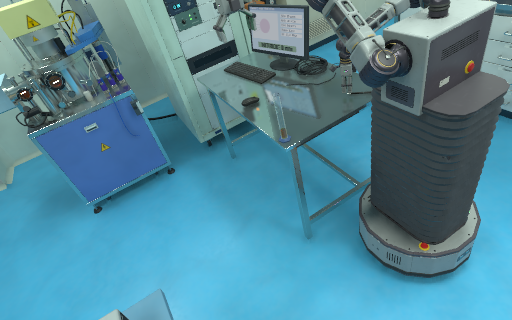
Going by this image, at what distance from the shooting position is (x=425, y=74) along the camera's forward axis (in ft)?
3.483

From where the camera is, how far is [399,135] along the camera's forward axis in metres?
1.323

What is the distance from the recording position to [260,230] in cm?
216.2

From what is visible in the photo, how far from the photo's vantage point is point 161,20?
2.238m

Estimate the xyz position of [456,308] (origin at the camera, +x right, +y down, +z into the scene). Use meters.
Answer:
(0.983, 0.728, 1.542)

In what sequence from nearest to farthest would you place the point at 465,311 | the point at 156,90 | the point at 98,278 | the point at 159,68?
the point at 465,311
the point at 98,278
the point at 159,68
the point at 156,90

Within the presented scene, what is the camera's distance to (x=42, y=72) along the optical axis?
2.169 metres

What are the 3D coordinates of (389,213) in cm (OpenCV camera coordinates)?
(71.6, 28.7, 168.7)

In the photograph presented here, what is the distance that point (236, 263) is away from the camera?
2.008 m

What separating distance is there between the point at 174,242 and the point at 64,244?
962mm

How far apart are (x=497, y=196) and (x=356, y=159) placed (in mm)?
909

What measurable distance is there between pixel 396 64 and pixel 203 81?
151.4cm

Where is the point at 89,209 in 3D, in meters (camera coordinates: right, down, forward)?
(-1.452, 0.432, 2.743)

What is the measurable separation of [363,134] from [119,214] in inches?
84.84

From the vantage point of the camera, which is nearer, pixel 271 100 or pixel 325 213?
pixel 271 100

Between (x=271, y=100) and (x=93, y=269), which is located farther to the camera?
(x=93, y=269)

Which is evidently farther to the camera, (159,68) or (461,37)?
(159,68)

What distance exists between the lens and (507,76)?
88.01 inches

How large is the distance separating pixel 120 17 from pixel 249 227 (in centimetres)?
282.3

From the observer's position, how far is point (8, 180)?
3.395 meters

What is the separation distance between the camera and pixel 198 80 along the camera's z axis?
7.659ft

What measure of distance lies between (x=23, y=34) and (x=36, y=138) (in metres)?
0.691

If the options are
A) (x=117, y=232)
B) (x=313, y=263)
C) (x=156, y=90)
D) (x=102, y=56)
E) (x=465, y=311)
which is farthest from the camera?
(x=156, y=90)
